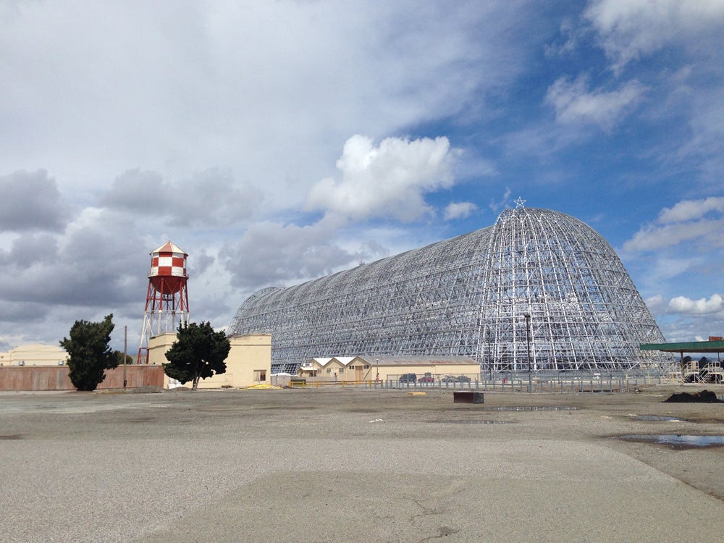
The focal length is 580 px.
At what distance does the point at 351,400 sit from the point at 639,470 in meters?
31.1

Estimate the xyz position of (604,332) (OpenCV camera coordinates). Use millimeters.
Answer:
(33173, 8380, 79562)

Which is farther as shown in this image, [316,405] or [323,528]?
[316,405]

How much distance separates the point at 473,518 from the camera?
8375mm

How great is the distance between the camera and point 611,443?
54.6 ft

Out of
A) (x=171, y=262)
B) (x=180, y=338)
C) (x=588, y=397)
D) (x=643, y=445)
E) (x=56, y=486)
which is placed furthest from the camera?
(x=171, y=262)

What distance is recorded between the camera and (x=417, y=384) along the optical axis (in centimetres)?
7094

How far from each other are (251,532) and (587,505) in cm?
519

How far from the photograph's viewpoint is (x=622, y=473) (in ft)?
38.8

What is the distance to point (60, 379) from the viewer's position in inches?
2594

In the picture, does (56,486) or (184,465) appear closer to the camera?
(56,486)

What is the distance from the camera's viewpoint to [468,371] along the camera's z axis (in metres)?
78.7

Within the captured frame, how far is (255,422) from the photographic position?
23656 mm

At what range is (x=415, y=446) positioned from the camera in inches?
626

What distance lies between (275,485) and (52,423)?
17144 millimetres

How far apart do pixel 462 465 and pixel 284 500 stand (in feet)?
15.6

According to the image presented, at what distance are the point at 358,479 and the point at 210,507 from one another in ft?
10.5

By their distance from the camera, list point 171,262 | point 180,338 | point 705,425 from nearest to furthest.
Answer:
point 705,425 < point 180,338 < point 171,262

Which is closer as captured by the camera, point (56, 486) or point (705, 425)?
point (56, 486)

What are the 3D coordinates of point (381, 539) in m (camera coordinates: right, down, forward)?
(0.25, 3.46, 7.50)

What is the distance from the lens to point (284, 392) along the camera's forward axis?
57938mm

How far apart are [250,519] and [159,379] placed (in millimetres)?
66310

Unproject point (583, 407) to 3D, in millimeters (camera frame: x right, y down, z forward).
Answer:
(12631, 7727, 33062)
